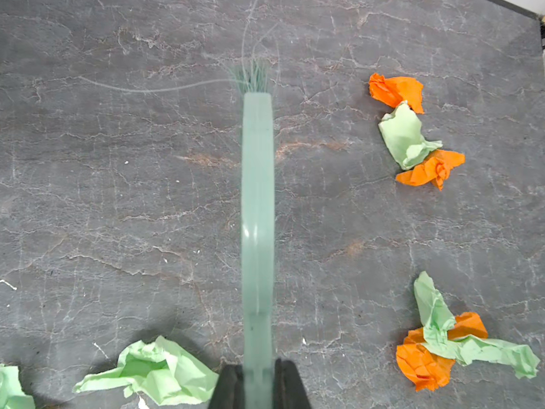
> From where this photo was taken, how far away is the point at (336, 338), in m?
The depth is 0.296 m.
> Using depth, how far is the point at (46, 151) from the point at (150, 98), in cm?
My estimate is 9.8 cm.
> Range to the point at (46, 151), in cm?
Approximately 26.6 cm.
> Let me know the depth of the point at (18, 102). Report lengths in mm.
It's 269 mm away.
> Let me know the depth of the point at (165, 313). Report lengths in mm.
I'd estimate 262 mm.
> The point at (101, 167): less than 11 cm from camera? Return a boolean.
false
